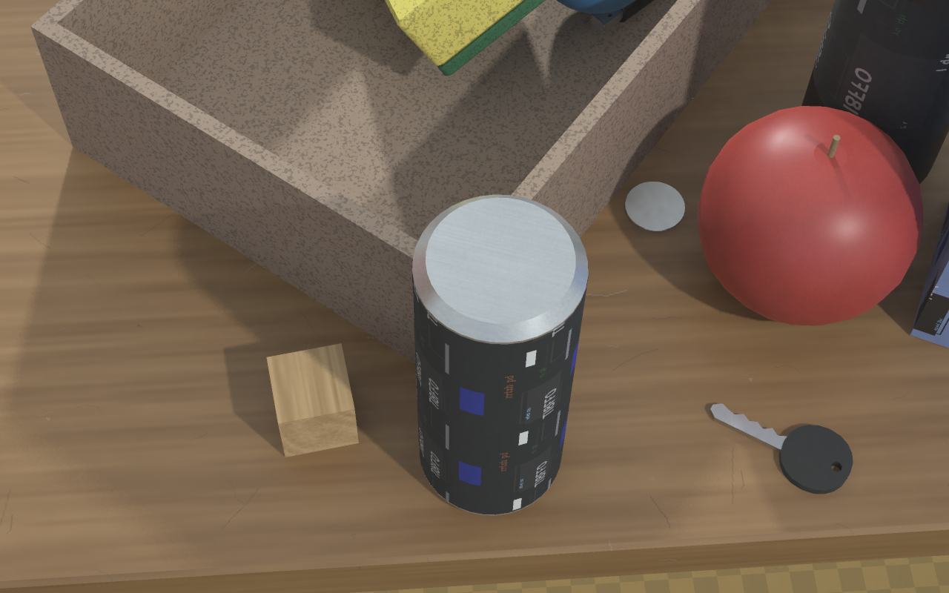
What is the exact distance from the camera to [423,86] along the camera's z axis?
0.65 m

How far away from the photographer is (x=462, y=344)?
44.2 centimetres

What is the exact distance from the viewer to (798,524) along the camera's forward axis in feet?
1.80

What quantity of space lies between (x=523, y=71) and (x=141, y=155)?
0.17 m

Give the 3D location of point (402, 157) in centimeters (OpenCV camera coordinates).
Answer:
(-3.0, -5.8, 62.9)

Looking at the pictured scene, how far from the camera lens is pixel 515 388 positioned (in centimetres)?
46.1

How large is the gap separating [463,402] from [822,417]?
0.17m

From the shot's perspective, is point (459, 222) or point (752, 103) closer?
point (459, 222)

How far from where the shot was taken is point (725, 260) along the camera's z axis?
0.56m

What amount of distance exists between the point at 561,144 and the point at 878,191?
4.51 inches

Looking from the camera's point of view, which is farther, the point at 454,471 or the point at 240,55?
the point at 240,55

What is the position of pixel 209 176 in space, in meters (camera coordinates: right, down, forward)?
(-0.101, -0.046, 0.570)

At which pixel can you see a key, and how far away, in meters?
(798, 451), 0.559 meters

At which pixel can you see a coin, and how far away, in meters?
[655, 207], 0.619 meters

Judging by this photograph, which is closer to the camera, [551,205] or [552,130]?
[551,205]

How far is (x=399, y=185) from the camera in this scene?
2.039ft

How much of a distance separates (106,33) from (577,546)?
10.86 inches

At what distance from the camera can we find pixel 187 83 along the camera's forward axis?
64.8cm

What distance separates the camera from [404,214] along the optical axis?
24.16 inches
